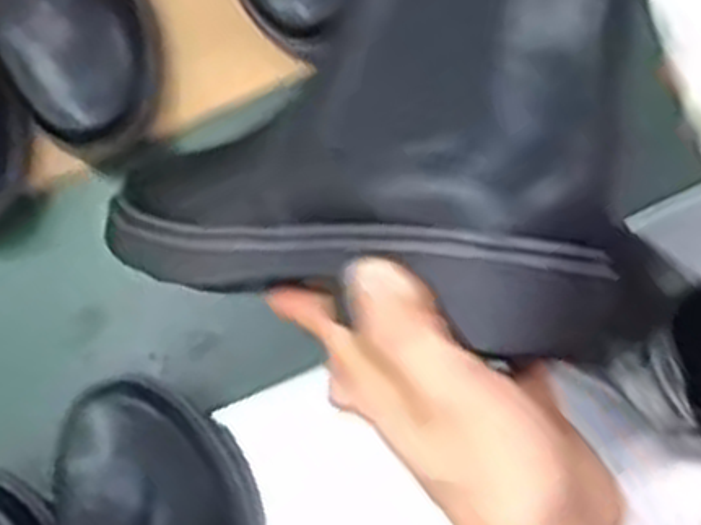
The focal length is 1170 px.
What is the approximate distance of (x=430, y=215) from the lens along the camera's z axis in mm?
391

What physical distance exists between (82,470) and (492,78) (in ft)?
1.215

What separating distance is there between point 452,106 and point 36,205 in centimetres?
46.6

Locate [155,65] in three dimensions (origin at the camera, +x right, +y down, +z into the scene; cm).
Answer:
(-12.4, -13.0, 79.8)

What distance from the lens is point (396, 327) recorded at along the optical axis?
35.9cm

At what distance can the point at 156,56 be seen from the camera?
2.628 ft

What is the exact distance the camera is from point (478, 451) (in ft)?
1.129

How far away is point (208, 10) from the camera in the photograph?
0.804 meters

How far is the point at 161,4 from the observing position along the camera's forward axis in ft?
2.661

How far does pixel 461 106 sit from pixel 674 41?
7.4 cm

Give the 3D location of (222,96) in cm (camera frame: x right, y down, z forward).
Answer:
(-8.1, -10.9, 79.0)

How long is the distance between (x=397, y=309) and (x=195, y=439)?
13.50 inches

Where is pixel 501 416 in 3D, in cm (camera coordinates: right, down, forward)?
(4.5, 4.5, 34.6)

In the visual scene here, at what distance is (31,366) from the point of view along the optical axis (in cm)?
81.3

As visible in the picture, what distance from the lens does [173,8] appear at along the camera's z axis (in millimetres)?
809

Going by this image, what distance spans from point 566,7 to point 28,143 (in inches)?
19.37

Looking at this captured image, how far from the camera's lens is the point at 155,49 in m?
0.801
